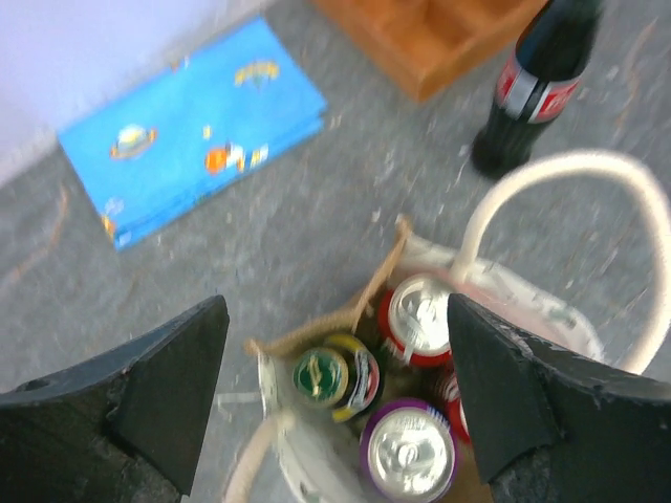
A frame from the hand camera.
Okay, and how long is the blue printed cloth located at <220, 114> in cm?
I'd say 28.5 cm.
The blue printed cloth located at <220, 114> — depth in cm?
48.2 cm, roughly.
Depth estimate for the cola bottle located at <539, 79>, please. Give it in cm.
30.3 cm.
